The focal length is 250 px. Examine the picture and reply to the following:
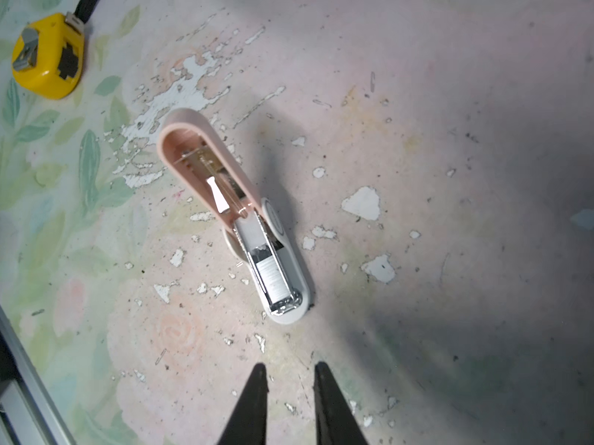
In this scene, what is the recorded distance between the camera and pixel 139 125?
0.628 ft

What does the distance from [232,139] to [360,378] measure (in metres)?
0.156

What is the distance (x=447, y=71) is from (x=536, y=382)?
0.498ft

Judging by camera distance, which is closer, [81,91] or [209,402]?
[209,402]

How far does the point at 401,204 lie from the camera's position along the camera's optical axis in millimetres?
141

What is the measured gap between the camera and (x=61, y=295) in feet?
0.615

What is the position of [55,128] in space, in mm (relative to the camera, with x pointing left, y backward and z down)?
(211, -213, -76)

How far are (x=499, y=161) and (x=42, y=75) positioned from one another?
32.3cm

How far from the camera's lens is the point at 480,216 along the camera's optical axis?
0.132 meters

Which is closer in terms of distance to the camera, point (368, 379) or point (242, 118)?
point (368, 379)

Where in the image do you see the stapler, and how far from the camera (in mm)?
[232,208], 133 mm

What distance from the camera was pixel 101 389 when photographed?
0.168m

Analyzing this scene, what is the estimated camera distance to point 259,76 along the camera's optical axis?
17.3 cm

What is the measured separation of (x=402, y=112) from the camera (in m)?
0.148

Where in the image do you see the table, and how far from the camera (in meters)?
[464,115], 0.140 meters

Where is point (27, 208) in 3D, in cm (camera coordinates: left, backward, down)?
(23.5, -20.9, -1.1)

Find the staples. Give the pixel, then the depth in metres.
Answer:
(273,275), 0.135 metres

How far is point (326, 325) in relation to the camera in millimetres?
141

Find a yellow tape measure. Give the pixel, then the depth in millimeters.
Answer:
[48,58], 195 millimeters

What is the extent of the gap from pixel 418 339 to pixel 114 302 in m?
0.201
